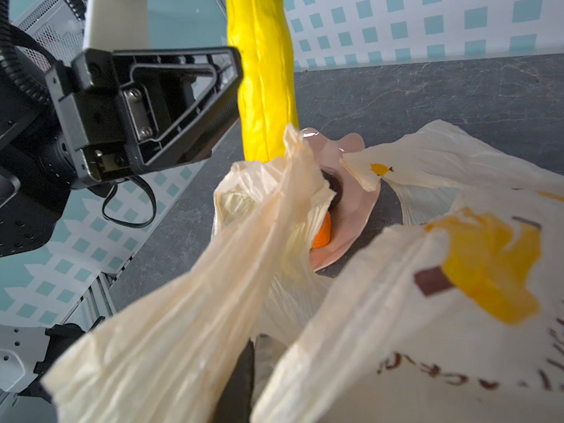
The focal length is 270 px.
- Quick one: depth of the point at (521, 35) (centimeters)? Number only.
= 43.8
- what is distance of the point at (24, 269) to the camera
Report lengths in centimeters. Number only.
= 55.3
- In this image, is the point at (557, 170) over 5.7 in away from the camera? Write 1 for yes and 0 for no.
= 1
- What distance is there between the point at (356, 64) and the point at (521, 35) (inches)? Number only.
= 11.2
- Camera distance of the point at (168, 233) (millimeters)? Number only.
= 623
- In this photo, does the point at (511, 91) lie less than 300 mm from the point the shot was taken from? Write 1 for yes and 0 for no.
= 0
